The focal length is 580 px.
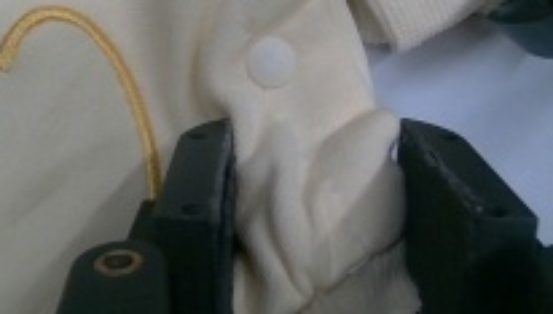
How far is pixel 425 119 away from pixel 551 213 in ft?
0.11

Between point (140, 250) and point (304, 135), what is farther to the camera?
point (304, 135)

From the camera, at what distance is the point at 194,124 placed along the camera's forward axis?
95 mm

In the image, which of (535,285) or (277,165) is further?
(277,165)

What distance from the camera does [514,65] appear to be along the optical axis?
13.8 cm

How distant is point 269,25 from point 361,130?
0.86 inches

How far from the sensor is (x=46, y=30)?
9.2cm

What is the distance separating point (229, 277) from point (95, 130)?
0.03 metres

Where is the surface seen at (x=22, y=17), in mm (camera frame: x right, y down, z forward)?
(-41, -22, 92)

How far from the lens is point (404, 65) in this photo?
0.13 metres

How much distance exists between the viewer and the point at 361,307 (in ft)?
0.29

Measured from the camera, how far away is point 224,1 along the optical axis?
92 mm

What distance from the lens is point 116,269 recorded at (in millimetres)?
65

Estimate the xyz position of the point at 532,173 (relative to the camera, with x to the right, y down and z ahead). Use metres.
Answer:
(0.056, 0.003, 0.129)

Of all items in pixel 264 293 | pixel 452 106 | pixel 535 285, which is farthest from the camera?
pixel 452 106

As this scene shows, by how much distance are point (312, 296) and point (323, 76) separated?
3.4 centimetres

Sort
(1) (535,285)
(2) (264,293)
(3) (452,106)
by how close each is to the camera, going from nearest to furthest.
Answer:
(1) (535,285) → (2) (264,293) → (3) (452,106)

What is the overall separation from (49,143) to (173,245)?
0.111 feet

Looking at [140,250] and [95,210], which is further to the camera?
[95,210]

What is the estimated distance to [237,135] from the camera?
0.293ft

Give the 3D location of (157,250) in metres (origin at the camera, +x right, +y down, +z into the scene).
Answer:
(-0.014, 0.011, 0.068)

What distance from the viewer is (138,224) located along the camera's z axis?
0.08 m
